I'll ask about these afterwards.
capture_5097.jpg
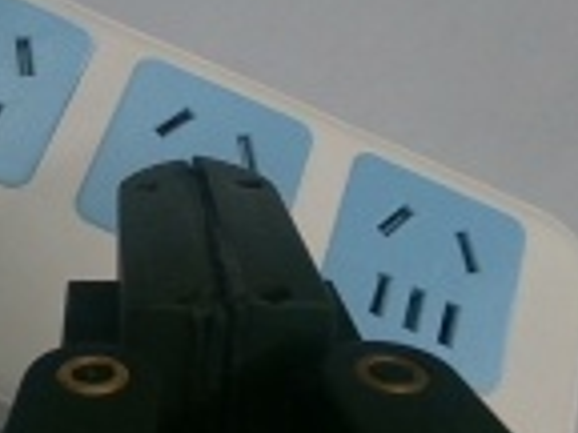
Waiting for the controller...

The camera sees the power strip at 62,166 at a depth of 139 millimetres.
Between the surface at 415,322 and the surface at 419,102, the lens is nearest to the surface at 415,322.
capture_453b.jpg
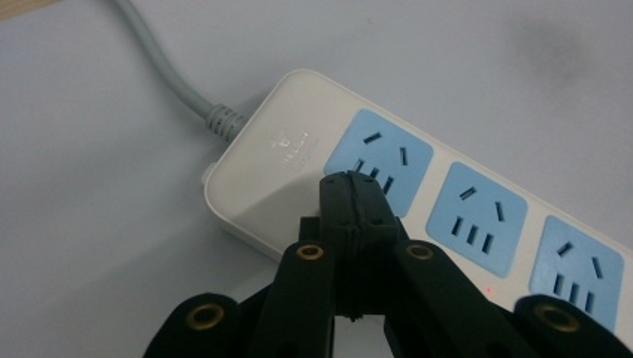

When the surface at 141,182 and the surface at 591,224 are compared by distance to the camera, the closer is the surface at 141,182.
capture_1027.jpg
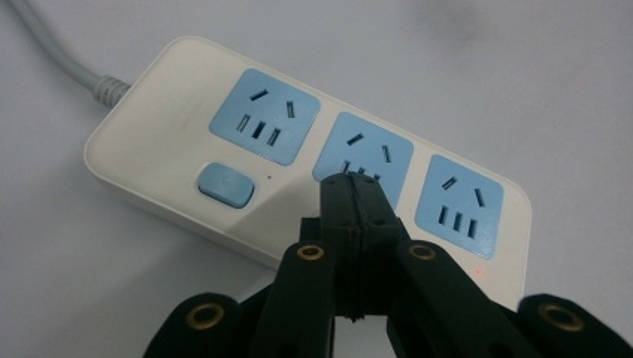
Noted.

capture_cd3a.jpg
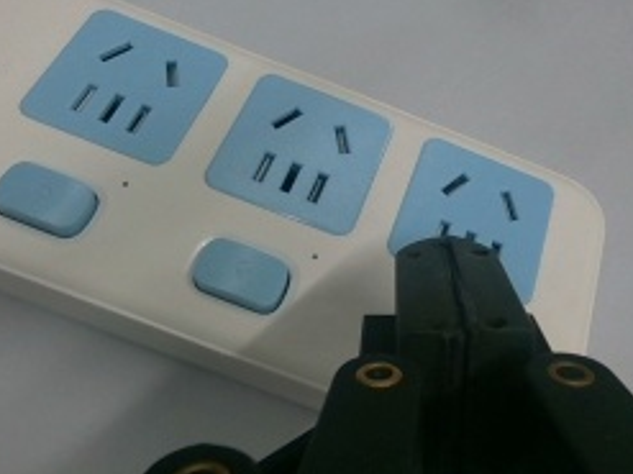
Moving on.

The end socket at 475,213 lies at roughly 125 millimetres from the camera.
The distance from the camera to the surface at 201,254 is 116 millimetres.
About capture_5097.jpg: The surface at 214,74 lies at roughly 156 millimetres from the camera.
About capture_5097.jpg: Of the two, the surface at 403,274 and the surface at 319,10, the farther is the surface at 319,10.
